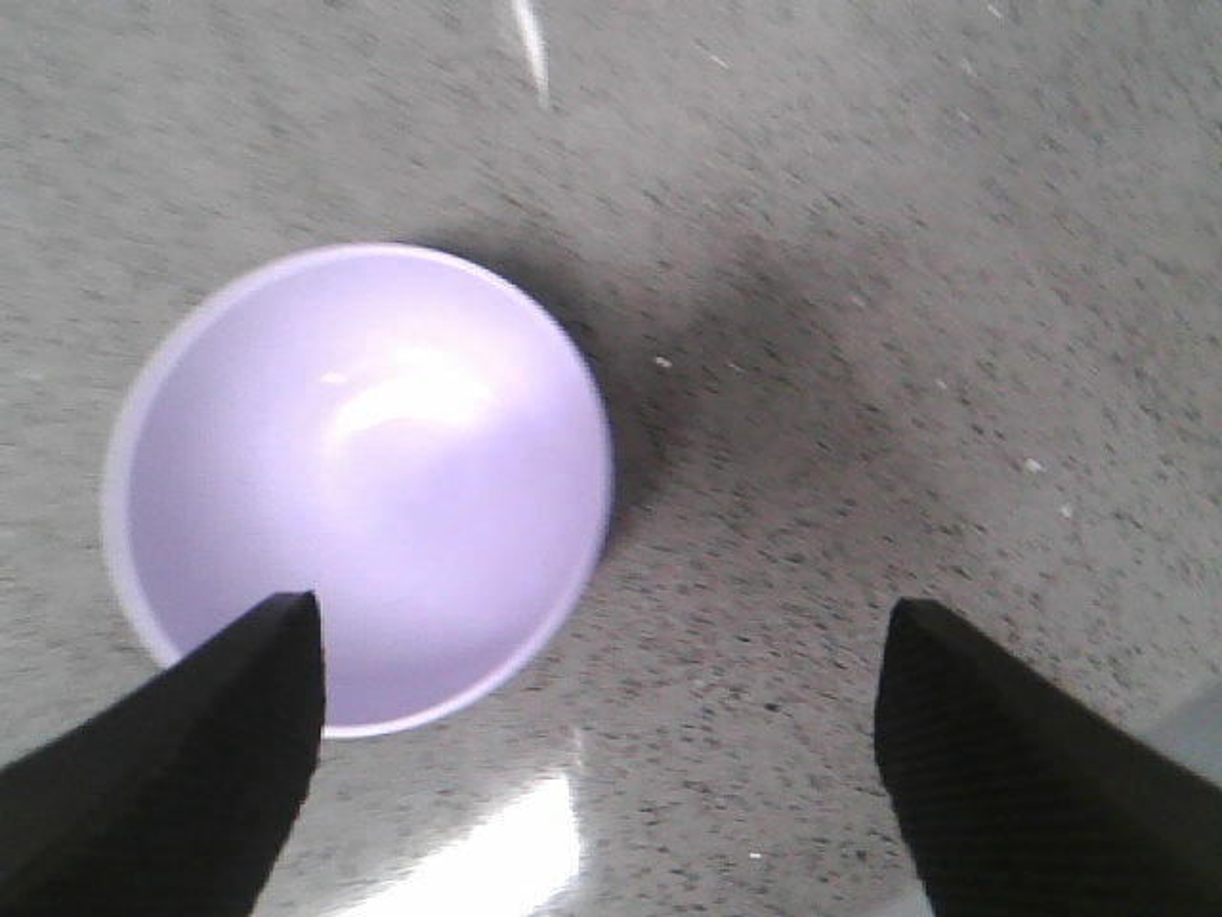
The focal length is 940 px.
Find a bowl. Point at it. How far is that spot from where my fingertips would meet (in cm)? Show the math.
Where the fingertips would meet: at (608, 663), depth ≈ 12.0 cm
Bowl: at (371, 430), depth ≈ 27.7 cm
Forward = object depth − fingertip depth = 27.7 − 12.0 = 15.7 cm
Right of the fingertips ≈ -7.0 cm
Down from the fingertips ≈ -2.9 cm
Total distance = √(forward² + right² + down²) = √(15.7² + (-7.0)² + (-2.9)²) = 17.4 cm
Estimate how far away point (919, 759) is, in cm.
10.1
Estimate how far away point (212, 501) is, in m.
0.266
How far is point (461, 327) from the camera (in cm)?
26.1
